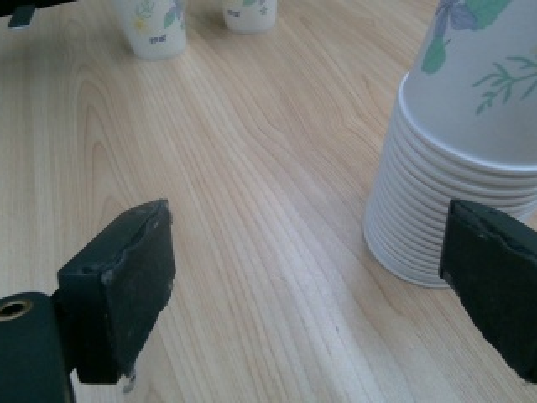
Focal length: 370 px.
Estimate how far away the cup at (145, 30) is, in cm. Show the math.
Actual size ≈ 5.3 cm
Edges: (123, 30), (183, 30)
Size in pixels = 183 - 123 = 60 px
Distance from the camera = focal length × actual size / size in pixels = 370 × 5.3 / 60 = 32.7 cm
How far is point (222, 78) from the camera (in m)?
0.32
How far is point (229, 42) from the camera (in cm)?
35.8
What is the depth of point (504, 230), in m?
0.08
